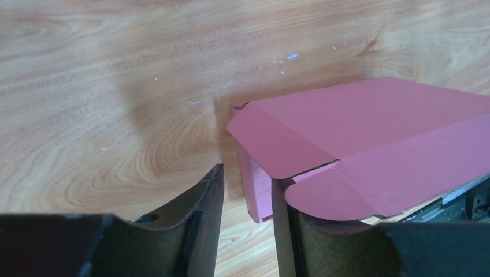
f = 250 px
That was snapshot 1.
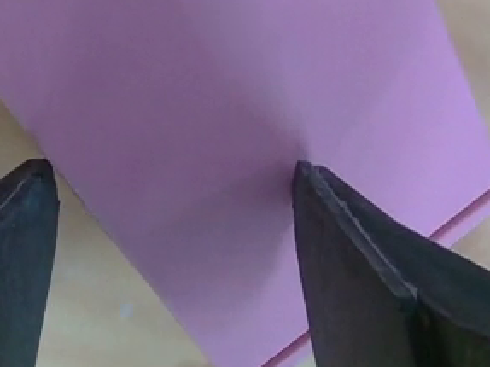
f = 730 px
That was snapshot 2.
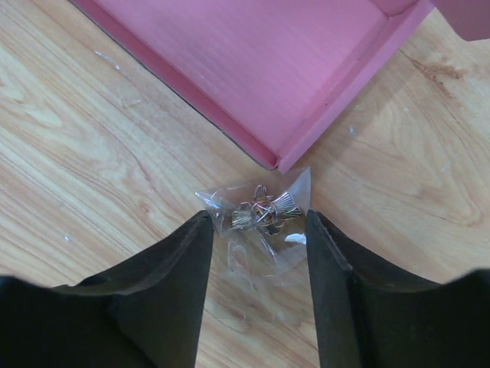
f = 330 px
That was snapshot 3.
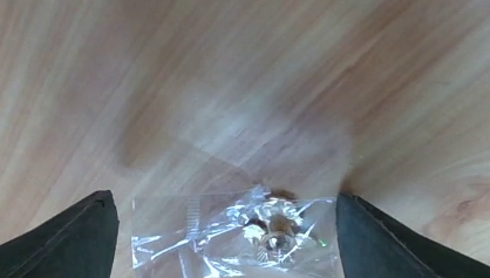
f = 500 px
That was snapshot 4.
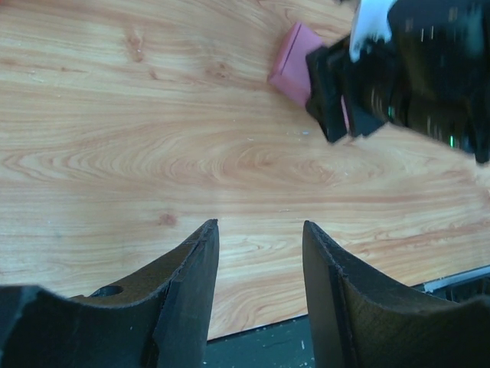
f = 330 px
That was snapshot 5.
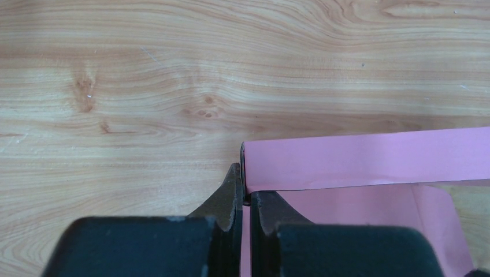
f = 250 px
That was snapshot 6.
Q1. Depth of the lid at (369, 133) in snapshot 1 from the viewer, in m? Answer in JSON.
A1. {"result_m": 0.108}

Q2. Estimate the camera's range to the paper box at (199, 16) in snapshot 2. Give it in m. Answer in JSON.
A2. {"result_m": 0.131}

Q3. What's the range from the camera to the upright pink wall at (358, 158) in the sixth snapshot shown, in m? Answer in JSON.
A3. {"result_m": 0.110}

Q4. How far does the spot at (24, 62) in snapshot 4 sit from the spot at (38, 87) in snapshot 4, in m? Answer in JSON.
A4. {"result_m": 0.008}

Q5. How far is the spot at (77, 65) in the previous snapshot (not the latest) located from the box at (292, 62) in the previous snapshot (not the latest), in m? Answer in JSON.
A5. {"result_m": 0.223}

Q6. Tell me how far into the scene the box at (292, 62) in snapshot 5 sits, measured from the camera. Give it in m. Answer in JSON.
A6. {"result_m": 0.384}

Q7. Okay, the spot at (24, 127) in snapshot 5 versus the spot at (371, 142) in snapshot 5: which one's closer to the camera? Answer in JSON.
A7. {"result": "spot at (24, 127) in snapshot 5"}

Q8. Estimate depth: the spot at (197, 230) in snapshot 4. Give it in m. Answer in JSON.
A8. {"result_m": 0.167}

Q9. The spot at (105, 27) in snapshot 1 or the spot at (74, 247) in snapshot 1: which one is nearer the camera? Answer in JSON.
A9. {"result": "spot at (74, 247) in snapshot 1"}

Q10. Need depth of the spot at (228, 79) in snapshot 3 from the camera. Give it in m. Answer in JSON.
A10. {"result_m": 0.142}

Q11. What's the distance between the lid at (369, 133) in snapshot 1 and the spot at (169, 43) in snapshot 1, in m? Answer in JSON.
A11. {"result_m": 0.121}

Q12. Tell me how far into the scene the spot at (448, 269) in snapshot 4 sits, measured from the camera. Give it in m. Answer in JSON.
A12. {"result_m": 0.089}

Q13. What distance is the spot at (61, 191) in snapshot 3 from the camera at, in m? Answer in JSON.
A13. {"result_m": 0.155}

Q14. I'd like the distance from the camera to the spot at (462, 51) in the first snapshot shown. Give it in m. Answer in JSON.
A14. {"result_m": 0.253}

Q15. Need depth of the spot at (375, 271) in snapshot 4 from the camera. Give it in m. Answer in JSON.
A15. {"result_m": 0.122}

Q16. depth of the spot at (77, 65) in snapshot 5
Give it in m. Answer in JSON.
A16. {"result_m": 0.298}

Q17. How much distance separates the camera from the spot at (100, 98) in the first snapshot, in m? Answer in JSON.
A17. {"result_m": 0.143}

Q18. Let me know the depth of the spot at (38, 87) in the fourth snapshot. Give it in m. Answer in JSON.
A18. {"result_m": 0.142}

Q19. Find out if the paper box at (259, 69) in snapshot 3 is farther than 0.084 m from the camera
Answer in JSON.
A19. {"result": true}

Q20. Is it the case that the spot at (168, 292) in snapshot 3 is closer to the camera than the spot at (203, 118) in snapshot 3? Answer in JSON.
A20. {"result": true}

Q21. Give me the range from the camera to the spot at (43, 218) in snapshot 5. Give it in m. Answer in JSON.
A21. {"result_m": 0.269}

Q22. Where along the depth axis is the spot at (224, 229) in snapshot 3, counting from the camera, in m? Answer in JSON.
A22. {"result_m": 0.154}

